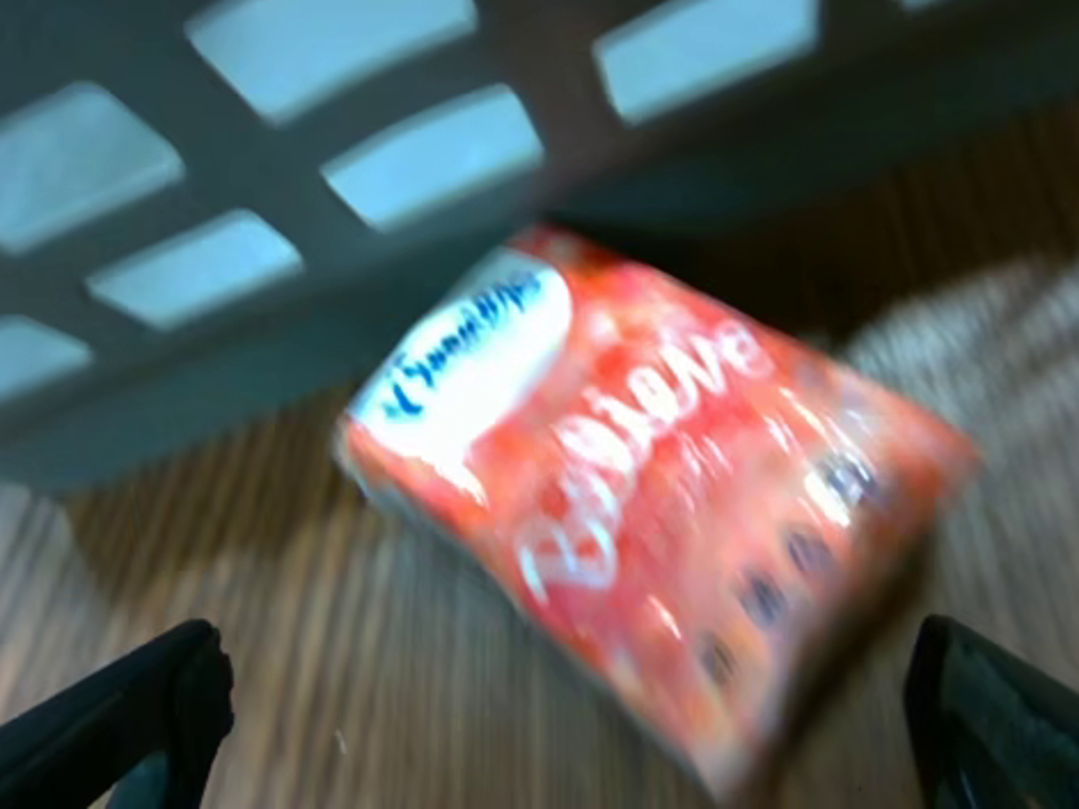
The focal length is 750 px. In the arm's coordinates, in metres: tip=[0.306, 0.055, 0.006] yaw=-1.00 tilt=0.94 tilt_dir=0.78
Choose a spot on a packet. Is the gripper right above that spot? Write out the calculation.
Packet: pixel (688, 487)
Going straight down, the gripper lands at: (603, 679)
Offset right in the image ≈ 0.019 m
Offset up in the image ≈ 0.018 m
Image right, in the arm's axes = (cos(yaw), sin(yaw)) = (cos(-1.00), sin(-1.00)) = (0.540, -0.841)
Image up, in the arm's axes = (-sin(yaw), cos(yaw)) = (0.841, 0.540)
Move = offset right · image right + offset up · image up = 0.019 · (0.540, -0.841) + 0.018 · (0.841, 0.540) = (0.025, -0.006) m
New position = tip + move = (0.306, 0.055) + (0.025, -0.006) = (0.331, 0.049) m
Distance to move = √(0.025² + (-0.006)²) = 0.026 m
Lined up (within 0.02 m)? 0.026 ≥ 0.02, so no
